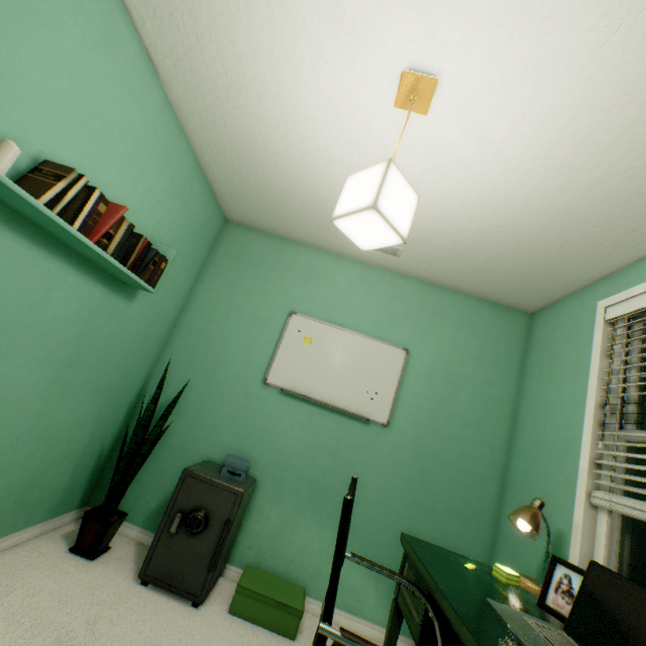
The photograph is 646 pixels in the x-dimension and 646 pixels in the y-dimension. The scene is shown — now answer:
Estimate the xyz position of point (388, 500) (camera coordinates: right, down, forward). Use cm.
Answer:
(46, 125, 227)

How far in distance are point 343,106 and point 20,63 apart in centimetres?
120

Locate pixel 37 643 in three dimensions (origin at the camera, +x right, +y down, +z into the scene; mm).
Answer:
(-1121, 1260, 1270)

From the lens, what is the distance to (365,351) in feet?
8.38

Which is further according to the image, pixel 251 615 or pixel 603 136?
pixel 251 615

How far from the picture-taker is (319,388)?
8.12 feet

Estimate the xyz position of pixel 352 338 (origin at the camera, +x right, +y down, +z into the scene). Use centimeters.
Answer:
(24, 13, 258)

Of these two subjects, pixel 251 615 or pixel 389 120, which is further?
pixel 251 615

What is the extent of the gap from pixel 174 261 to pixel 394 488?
2258 millimetres

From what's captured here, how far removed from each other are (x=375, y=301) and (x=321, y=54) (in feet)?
5.62

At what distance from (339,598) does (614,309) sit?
2.44m

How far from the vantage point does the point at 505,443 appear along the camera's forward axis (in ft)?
7.80

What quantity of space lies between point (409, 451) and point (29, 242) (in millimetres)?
2461

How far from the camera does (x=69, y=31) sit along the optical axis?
1.22m

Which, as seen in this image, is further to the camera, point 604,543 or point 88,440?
point 88,440

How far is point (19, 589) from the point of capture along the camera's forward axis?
148cm

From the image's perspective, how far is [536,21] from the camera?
100 centimetres

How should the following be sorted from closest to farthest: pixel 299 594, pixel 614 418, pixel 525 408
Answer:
pixel 614 418, pixel 299 594, pixel 525 408

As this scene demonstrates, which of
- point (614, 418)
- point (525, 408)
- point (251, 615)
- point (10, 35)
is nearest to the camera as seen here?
point (10, 35)

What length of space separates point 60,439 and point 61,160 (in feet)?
4.82

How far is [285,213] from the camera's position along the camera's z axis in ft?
8.16

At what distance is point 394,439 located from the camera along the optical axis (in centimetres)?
238

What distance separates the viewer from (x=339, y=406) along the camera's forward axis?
244 cm
